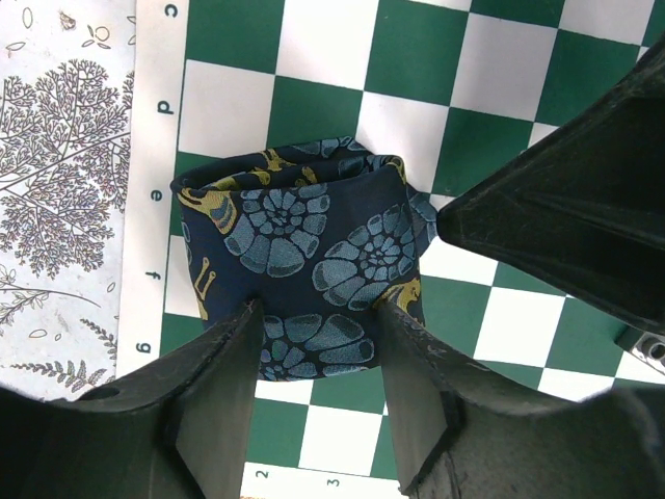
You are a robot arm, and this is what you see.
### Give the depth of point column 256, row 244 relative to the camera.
13.7 cm

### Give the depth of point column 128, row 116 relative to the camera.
18.5 cm

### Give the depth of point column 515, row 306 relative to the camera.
21.2 cm

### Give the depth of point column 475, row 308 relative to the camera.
21.1 cm

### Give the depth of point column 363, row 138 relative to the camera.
19.1 cm

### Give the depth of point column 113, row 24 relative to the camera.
17.7 cm

